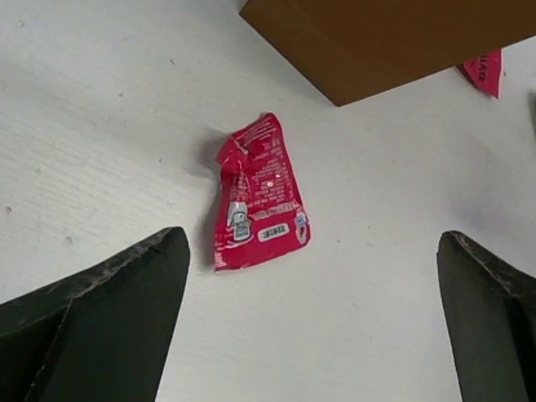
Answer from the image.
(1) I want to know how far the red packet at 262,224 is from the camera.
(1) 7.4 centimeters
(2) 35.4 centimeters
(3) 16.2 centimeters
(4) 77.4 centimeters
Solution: 2
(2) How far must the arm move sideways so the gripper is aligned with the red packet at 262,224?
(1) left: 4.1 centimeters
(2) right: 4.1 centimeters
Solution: 1
